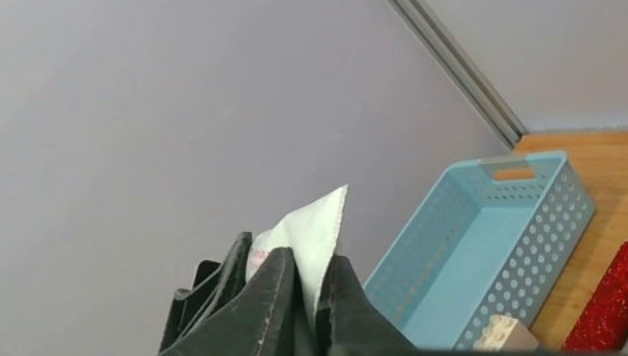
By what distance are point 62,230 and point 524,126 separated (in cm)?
68.0

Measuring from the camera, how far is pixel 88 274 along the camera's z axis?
0.703 m

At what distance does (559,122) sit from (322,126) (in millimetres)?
346

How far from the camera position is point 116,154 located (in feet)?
2.337

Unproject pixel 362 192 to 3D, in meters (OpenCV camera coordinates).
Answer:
(0.071, 0.022, 0.835)

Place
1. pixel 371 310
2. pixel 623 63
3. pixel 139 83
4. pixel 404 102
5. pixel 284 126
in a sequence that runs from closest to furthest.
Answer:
pixel 371 310
pixel 623 63
pixel 139 83
pixel 284 126
pixel 404 102

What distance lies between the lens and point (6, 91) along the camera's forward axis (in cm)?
66.7

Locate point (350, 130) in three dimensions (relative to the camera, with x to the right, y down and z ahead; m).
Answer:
(0.053, -0.069, 0.826)

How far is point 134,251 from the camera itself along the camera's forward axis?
72.2cm

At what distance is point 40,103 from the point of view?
680 mm

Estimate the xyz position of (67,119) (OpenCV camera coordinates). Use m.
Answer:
(-0.292, -0.069, 0.691)

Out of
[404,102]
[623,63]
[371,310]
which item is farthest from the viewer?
[404,102]

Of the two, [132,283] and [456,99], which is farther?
[456,99]

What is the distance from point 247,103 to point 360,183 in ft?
0.657

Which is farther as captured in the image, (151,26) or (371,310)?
(151,26)

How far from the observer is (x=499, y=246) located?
726 mm

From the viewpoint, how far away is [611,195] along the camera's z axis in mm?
646

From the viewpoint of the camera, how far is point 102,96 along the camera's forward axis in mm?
704

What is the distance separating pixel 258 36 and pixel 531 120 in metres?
0.431

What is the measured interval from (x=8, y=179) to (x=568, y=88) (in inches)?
27.90

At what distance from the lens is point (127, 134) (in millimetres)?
716

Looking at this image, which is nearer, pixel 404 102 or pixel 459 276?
pixel 459 276

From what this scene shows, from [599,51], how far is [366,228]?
385 millimetres
